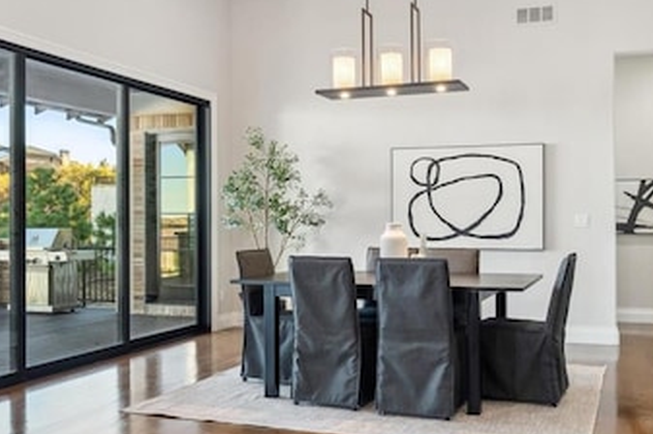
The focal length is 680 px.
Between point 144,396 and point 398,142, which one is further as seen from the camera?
point 398,142

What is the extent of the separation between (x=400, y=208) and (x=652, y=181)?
2.79 m

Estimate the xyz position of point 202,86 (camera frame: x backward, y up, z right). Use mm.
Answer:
(-7082, 1328, -1232)

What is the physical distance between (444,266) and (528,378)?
1.00m

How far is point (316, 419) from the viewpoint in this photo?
3899 millimetres

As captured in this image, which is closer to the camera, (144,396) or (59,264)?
(144,396)

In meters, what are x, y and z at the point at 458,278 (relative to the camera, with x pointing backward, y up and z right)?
(-4.45, -0.40, 0.88)

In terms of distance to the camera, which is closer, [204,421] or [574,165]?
[204,421]

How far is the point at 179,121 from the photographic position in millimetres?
6921

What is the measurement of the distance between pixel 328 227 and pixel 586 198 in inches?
103

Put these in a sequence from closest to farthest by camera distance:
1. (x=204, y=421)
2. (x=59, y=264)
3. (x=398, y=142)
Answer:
(x=204, y=421) → (x=59, y=264) → (x=398, y=142)

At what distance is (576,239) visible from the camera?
20.0 ft

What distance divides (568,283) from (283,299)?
1.90m

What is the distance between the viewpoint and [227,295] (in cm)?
739

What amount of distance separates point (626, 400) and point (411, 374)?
55.4 inches

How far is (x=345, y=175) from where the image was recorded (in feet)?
23.1

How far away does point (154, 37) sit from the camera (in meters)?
6.38

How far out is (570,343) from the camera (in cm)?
596

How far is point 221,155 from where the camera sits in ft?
24.0

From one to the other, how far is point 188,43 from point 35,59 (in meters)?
1.88

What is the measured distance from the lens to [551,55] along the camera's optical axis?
6.20m

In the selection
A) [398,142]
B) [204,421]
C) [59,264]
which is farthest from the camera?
[398,142]

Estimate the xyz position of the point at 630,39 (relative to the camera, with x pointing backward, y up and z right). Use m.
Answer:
(-5.92, 1.62, 2.77)
